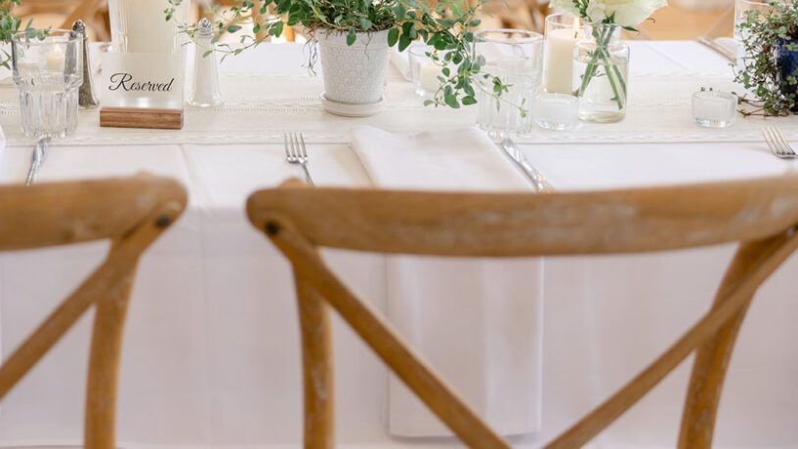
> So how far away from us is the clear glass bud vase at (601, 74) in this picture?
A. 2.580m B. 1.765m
A. 2.580m
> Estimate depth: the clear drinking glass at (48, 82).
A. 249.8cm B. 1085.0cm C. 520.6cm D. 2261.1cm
A. 249.8cm
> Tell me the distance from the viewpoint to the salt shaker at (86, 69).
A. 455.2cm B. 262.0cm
B. 262.0cm
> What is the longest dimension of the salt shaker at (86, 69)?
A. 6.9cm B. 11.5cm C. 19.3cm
B. 11.5cm
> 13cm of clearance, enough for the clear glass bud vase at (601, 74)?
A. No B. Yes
B. Yes
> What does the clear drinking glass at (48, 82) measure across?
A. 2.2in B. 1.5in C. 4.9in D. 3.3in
D. 3.3in
